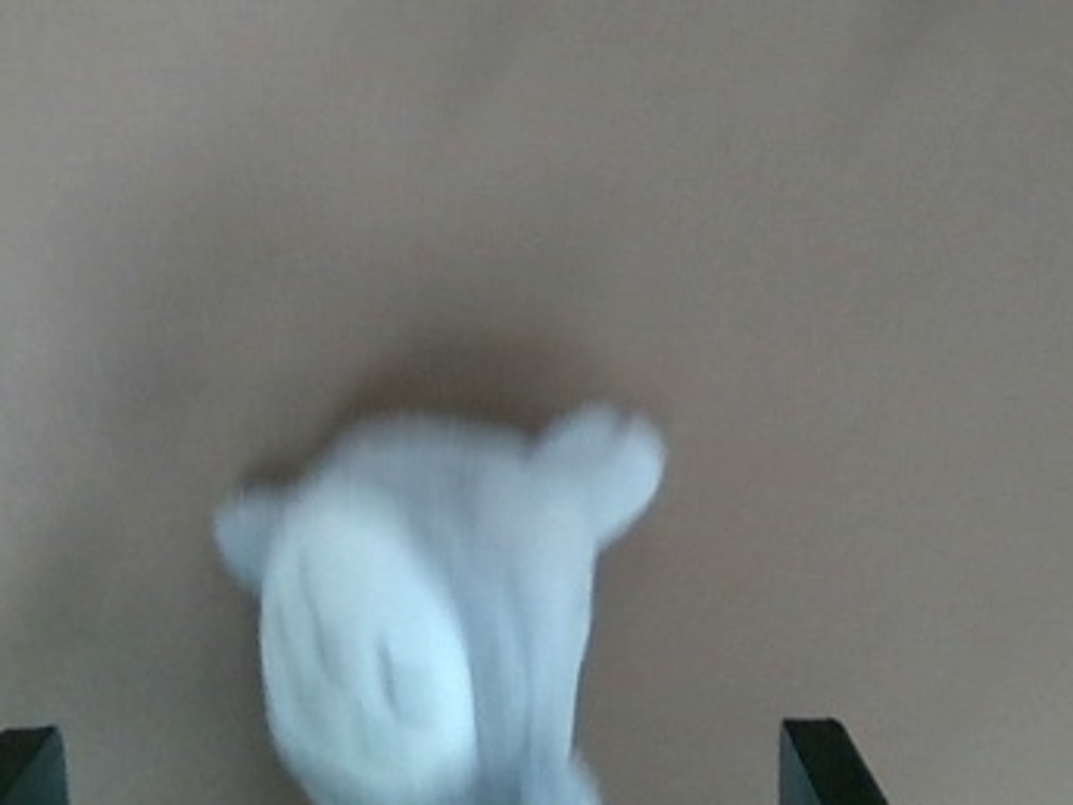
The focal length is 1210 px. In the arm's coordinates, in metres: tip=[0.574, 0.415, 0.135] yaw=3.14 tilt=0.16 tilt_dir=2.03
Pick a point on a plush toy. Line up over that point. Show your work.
Plush toy: pixel (419, 566)
Where the gripper would land: (415, 406)
Error right in the picture ≈ 0.000 m
Error up in the picture ≈ -0.010 m
Picture right, in the arm's axes = (cos(yaw), sin(yaw)) = (cos(3.14), sin(3.14)) = (-1.000, 0.002)
Picture up, in the arm's axes = (-sin(yaw), cos(yaw)) = (-0.002, -1.000)
Move = error right × picture right + error up × picture up = 0.000 × (-1.000, 0.002) + (-0.010) × (-0.002, -1.000) = (0.000, 0.010) m
Goal = tip + move = (0.574, 0.415) + (0.000, 0.010) = (0.574, 0.425) m
Length of the move = √(0.000² + 0.010²) = 0.010 m
Lined up already (within 0.02 m)? 0.010 < 0.02, so yes
